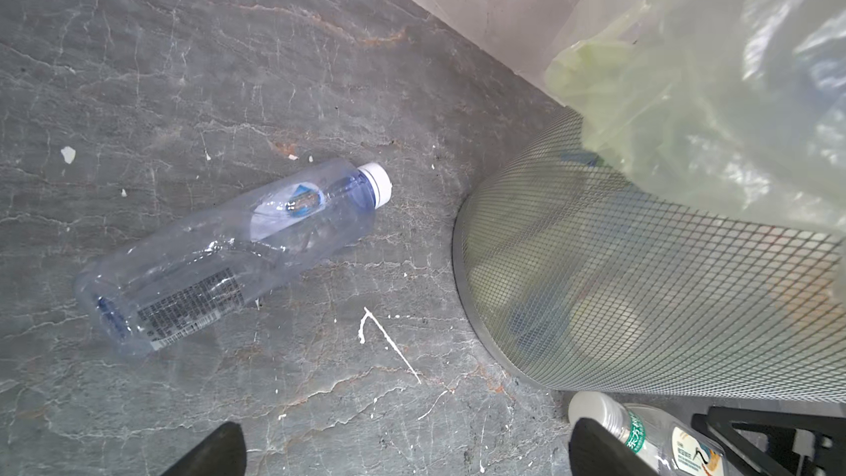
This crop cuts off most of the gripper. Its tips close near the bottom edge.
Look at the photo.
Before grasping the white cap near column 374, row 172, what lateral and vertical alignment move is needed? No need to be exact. Left 2 centimetres and up 3 centimetres.
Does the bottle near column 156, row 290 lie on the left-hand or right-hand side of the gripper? Left.
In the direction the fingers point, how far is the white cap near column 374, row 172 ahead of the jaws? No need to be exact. About 19 centimetres.
